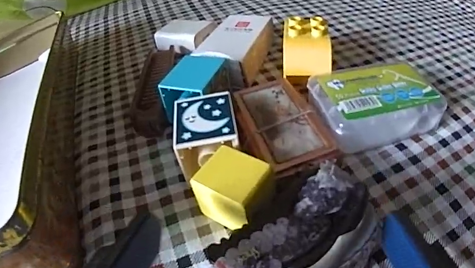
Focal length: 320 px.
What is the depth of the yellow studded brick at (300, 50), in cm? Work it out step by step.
Actual size ≈ 3.3 cm
Edges: (282, 50), (332, 50)
Size in the image = 332 - 282 = 50 px
Distance = focal length × actual size / size in the image = 320 × 3.3 / 50 = 21.1 cm
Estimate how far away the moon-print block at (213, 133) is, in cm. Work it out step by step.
Actual size ≈ 3.3 cm
Edges: (172, 141), (237, 129)
Size in the image = √((237 - 172)² + (141 - 129)²) = 66 px
Distance = focal length × actual size / size in the image = 320 × 3.3 / 66 = 16.0 cm
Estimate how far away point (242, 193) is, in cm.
12.3
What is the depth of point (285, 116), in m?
0.175
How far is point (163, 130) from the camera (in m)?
0.196
